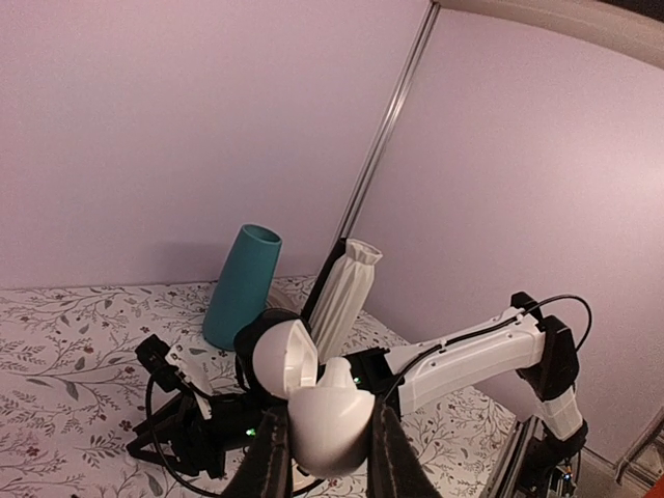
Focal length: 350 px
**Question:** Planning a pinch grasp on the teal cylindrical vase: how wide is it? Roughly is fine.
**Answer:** 84 mm

